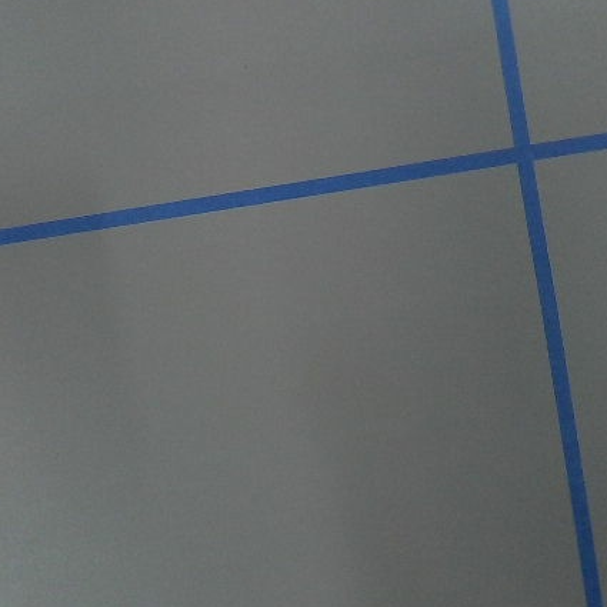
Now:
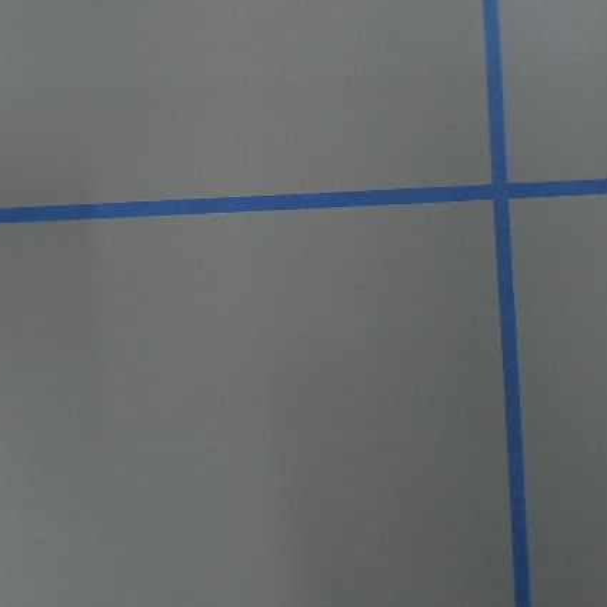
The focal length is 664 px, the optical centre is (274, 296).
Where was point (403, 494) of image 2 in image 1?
[454, 478]
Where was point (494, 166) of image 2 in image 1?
[515, 128]
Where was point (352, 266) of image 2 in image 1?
[376, 248]
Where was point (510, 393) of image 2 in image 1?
[555, 363]
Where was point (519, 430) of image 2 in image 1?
[568, 400]
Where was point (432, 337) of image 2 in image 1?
[467, 313]
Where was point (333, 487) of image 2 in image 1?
[381, 478]
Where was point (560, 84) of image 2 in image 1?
[576, 34]
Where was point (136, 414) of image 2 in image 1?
[171, 424]
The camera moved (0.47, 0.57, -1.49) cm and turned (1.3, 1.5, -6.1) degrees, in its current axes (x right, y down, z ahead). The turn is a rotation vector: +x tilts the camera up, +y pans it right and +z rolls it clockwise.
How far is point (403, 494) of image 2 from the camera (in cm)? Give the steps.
Match in image 1: (454, 478)
Lens distortion: small
Corrected for the turn = (454, 478) rotated by (-1.3, -1.5, 6.1) degrees = (416, 510)
Shift in y = 510 − 494 = 16 px
Pixels from centre = 510 − 296 = 214 px
Depth = (focal length × move down − pixels from centre × move ahead) / shift = (664 × 0.57 − 214 × (-1.49)) / 16 = (378.48 − (-318.86)) / 16 = 697.34 / 16 = 43.6 cm
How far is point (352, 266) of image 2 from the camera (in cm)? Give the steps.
Match in image 1: (376, 248)
Lens distortion: small
Corrected for the turn = (376, 248) rotated by (-1.3, -1.5, 6.1) degrees = (362, 273)
Shift in x = 362 − 352 = 10 px
Pixels from centre = 362 − 274 = 88 px
Depth = (focal length × move right − pixels from centre × move ahead) / shift = (664 × 0.47 − 88 × (-1.49)) / 10 = (312.08 − (-131.12)) / 10 = 443.2 / 10 = 44.3 cm
